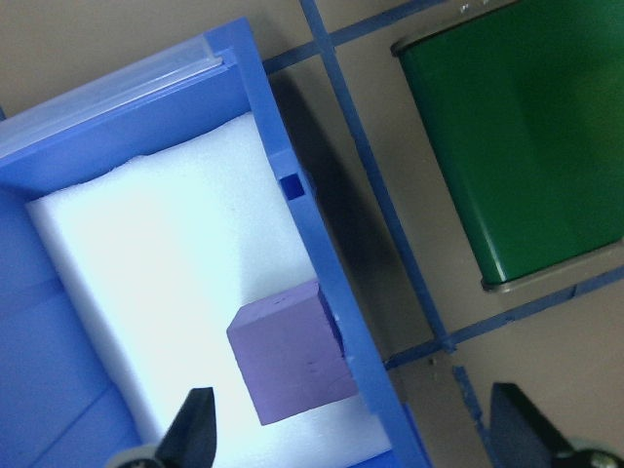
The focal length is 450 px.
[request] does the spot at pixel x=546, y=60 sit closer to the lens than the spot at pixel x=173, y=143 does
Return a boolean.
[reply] True
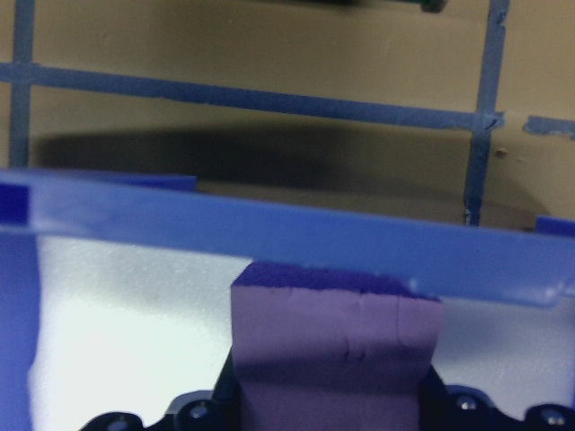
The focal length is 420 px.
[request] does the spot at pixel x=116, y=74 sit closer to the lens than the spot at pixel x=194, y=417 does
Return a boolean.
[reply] False
